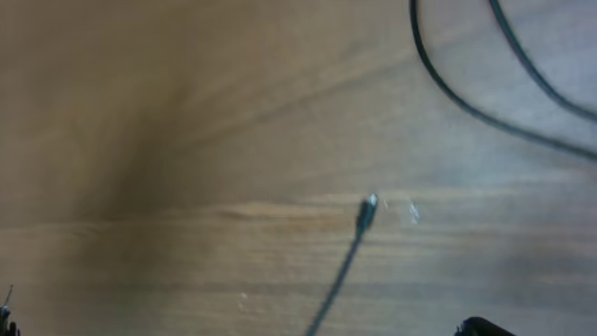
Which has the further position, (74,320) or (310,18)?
(74,320)

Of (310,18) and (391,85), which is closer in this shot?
(391,85)

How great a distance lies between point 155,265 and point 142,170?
102 millimetres

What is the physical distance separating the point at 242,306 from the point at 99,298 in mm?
194

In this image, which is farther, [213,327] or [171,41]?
[171,41]

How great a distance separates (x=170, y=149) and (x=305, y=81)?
0.159 m

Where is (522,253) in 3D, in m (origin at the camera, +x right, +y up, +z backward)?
(0.149, -0.057, -0.315)

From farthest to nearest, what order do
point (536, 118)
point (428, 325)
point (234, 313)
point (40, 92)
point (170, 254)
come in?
point (40, 92) → point (170, 254) → point (234, 313) → point (428, 325) → point (536, 118)

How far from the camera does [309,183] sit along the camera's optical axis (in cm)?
38.1

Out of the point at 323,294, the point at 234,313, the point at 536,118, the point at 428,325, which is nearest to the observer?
the point at 536,118

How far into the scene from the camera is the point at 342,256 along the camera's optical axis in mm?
366

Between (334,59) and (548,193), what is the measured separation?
0.184 meters

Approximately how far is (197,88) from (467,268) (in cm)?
28.7

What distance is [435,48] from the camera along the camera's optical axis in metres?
0.345

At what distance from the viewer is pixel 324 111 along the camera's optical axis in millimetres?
378

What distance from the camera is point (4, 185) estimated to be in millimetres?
566

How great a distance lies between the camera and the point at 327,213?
37.3 cm

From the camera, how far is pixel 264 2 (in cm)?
40.7

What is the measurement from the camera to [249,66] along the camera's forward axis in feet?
1.349

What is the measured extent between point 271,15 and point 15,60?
15.71 inches

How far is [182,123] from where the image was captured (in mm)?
441

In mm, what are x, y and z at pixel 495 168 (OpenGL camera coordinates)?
(135, -1, -325)

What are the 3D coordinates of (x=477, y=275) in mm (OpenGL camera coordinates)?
(124, -75, -326)
